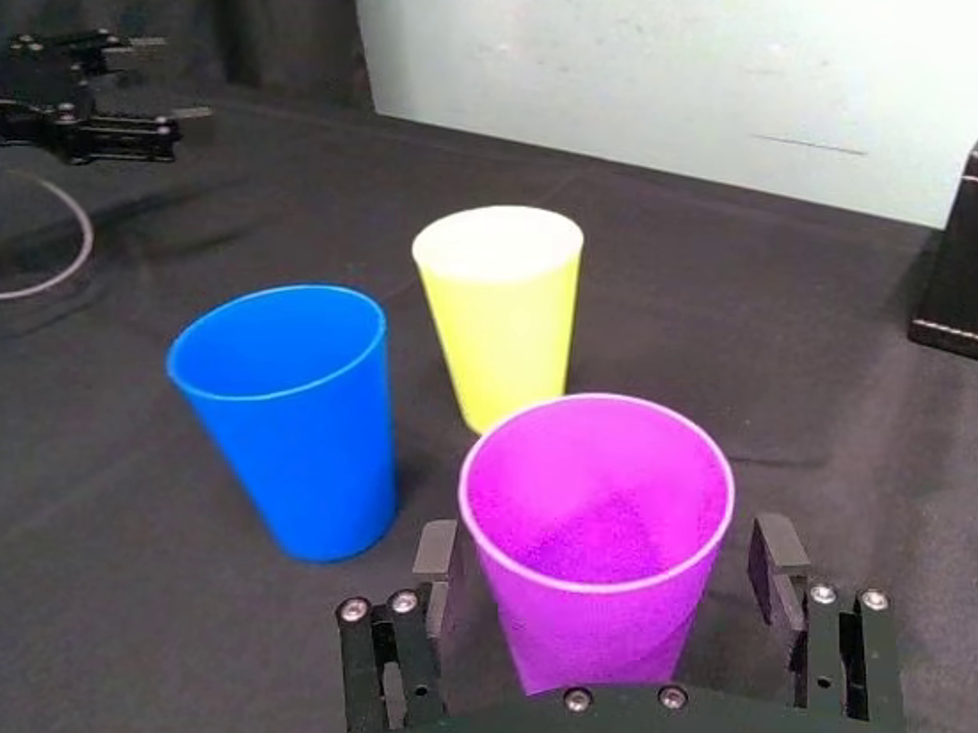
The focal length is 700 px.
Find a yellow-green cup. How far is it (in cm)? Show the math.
Pixel: (497, 331)
Edge pixels: (438, 332), (574, 290)
Apparent size = √((574 − 438)² + (332 − 290)²) = 142 px
Actual size ≈ 5.6 cm
Depth = focal length × actual size / apparent size = 700 × 5.6 / 142 = 27.6 cm
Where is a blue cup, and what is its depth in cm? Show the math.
Pixel: (280, 370)
Edge pixels: (245, 296), (392, 521)
Apparent size = √((392 − 245)² + (521 − 296)²) = 269 px
Actual size ≈ 9.3 cm
Depth = focal length × actual size / apparent size = 700 × 9.3 / 269 = 24.2 cm
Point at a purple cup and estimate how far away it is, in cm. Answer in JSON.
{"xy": [596, 495], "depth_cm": 20.8}
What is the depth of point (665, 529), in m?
0.201
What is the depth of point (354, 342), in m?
0.243
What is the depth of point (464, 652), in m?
0.218
